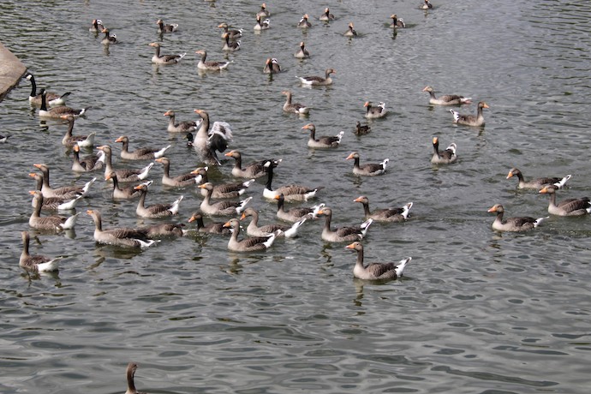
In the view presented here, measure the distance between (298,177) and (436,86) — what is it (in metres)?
11.1

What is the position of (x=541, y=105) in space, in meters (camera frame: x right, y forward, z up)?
(9.06, 39.70, 3.36)

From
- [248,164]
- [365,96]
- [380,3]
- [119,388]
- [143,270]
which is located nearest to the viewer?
[119,388]

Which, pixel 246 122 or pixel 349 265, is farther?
pixel 246 122

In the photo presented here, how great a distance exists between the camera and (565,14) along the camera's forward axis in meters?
52.3

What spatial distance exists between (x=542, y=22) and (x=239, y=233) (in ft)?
89.2

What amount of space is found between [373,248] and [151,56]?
841 inches

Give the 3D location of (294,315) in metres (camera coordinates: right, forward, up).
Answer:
(-0.03, 24.25, -2.65)

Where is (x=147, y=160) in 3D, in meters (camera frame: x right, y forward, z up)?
(-4.63, 33.88, 1.14)

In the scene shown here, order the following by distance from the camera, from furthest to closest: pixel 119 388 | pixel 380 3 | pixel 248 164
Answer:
pixel 380 3, pixel 248 164, pixel 119 388

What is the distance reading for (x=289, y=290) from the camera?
25740 millimetres

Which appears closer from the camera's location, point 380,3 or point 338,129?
point 338,129

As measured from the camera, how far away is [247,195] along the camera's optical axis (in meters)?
32.1

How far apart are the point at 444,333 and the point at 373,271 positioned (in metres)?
3.18

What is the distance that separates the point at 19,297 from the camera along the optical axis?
24768mm

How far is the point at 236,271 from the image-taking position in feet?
88.2

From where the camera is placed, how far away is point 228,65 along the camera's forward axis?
150ft

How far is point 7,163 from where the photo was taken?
3413 cm

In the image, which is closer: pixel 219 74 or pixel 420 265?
pixel 420 265

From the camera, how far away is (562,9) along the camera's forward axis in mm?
53057

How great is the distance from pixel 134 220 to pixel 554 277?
11.4 m

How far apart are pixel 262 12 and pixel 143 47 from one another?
23.6ft

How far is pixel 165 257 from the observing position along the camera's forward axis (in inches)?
1089
